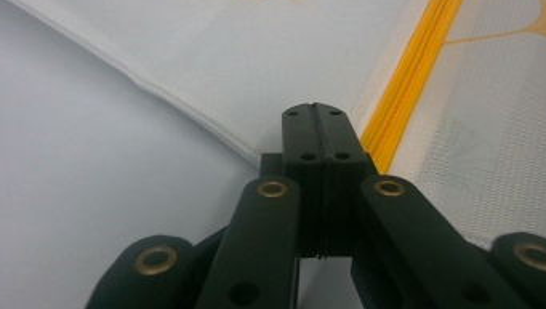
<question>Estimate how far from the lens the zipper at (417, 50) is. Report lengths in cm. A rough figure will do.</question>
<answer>14 cm.</answer>
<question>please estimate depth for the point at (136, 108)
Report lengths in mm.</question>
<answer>117 mm.</answer>
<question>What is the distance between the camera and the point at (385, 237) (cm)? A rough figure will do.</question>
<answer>6 cm.</answer>
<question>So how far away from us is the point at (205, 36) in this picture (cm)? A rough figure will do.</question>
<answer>13 cm.</answer>
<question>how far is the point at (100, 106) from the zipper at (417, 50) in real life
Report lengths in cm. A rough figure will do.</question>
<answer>12 cm.</answer>
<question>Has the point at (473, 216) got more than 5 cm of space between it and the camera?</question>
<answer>Yes.</answer>
